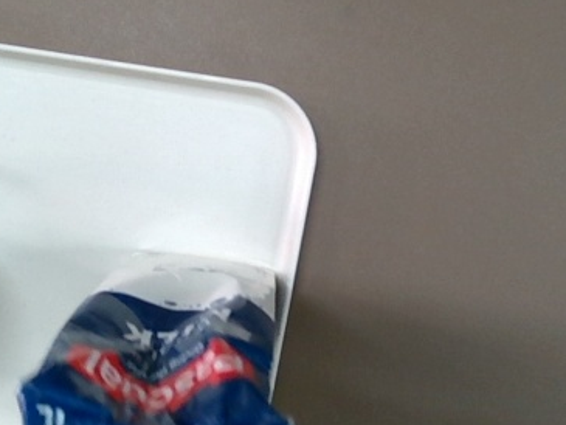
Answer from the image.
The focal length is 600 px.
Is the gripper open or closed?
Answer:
Can't tell, no gripper is visible
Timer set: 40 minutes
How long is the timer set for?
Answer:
40 minutes
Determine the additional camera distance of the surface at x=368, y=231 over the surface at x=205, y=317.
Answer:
~14.7 cm
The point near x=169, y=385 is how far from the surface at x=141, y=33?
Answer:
~21.2 cm
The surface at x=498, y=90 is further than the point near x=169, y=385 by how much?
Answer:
~17.4 cm
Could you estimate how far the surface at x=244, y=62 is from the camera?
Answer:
~30.1 cm
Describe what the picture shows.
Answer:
A crumpled blue and white package with a red band lies on a white tray with a rounded corner, on a brownish-grey surface.
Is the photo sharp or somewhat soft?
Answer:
It is somewhat soft, with fine details looking blurry.
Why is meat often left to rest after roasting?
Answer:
Resting helps the meat keep its juices when it is cut.
